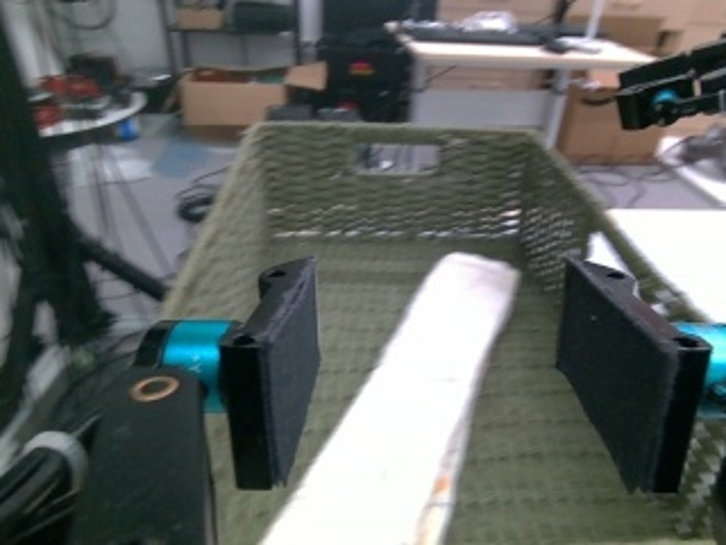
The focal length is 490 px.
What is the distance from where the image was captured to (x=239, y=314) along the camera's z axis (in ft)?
1.164

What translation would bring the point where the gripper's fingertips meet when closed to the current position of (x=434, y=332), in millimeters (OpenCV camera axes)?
(36, 36, 244)

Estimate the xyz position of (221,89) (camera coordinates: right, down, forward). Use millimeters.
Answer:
(-686, -889, 2433)

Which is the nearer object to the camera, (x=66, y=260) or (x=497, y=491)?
(x=497, y=491)

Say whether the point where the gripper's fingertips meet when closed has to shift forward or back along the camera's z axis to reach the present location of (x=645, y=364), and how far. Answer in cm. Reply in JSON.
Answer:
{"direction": "back", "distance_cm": 4.0}

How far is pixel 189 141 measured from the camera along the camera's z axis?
260.3 cm

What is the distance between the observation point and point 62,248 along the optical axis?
117.5 centimetres

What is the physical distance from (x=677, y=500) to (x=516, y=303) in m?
0.197

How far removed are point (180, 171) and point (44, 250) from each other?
3.971 ft

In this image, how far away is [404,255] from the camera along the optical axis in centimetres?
47.8

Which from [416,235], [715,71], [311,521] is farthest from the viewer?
[416,235]

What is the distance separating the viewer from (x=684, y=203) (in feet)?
7.021

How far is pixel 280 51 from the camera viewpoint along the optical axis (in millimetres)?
2908

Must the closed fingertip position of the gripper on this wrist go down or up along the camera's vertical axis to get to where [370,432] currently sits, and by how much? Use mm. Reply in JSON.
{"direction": "down", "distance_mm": 85}

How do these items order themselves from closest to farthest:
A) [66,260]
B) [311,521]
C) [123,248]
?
[311,521] → [66,260] → [123,248]

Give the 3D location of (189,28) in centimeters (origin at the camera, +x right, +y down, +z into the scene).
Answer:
(-95.7, -135.1, 277.3)

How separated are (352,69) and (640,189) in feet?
5.288

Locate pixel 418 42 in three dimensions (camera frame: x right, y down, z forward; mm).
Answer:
(186, -764, 1620)

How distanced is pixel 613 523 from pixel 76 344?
4.203 feet

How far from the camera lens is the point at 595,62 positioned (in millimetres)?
1531

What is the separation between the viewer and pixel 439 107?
1969mm

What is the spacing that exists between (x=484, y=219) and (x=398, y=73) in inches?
94.74

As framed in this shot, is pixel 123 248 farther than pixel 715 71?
Yes

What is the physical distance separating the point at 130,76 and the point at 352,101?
1.302 metres

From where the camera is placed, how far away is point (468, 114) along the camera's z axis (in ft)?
6.547

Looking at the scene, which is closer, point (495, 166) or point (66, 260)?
point (495, 166)

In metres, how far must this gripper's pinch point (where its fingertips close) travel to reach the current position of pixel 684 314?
0.189
